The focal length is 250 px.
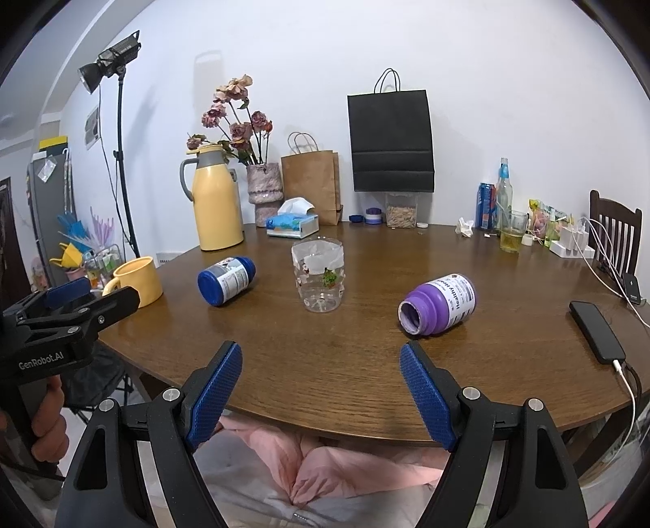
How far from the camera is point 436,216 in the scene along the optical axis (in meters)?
0.804

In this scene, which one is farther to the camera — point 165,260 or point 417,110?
point 165,260

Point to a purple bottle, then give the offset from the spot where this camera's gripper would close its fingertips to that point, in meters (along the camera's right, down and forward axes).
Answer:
(439, 305), offset (0.131, -0.003, 0.125)

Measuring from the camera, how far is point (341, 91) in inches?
27.74

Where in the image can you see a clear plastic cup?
[319,276]

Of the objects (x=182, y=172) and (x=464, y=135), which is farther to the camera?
(x=464, y=135)

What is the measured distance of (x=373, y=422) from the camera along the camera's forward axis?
185mm

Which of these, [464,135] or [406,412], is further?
[464,135]

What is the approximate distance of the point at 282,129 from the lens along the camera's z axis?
2.710 feet

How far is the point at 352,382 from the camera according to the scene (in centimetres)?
23.1

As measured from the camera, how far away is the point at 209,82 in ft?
2.612

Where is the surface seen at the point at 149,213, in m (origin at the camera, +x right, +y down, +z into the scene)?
(-1.030, -0.369, 1.212)

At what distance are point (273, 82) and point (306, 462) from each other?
44.47 inches

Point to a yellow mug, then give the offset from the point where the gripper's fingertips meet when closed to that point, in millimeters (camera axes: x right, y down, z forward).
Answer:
[135, 280], offset (-345, -27, 244)

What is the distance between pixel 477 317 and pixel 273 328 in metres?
0.289

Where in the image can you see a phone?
[595,331]

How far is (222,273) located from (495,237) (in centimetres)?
77.1

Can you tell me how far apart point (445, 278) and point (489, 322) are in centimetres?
10.1

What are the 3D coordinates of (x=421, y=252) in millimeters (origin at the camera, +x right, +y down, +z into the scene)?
(236, -53, 552)

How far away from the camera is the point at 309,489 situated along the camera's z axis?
0.795 feet

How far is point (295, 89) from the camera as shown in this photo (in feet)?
2.434
